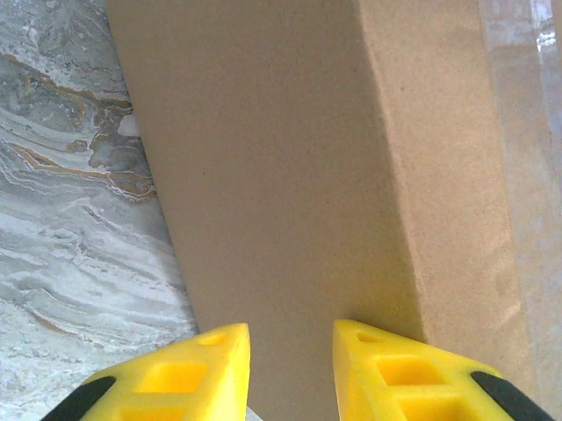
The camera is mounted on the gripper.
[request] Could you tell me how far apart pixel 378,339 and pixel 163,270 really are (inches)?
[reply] 6.1 inches
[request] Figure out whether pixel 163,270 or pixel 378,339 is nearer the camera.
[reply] pixel 378,339
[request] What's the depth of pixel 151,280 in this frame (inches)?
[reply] 7.8 inches
